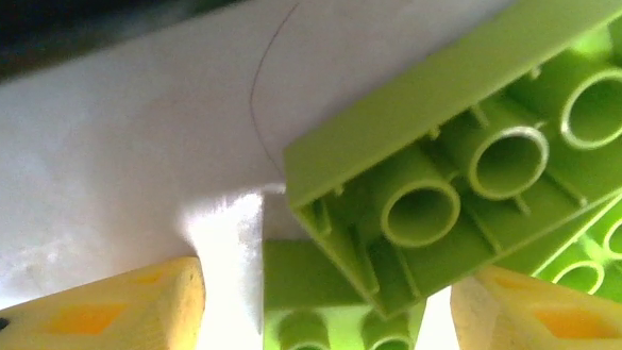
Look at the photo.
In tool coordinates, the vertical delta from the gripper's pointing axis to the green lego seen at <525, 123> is 2 inches up.
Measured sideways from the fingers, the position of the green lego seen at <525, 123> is 1 inch right.
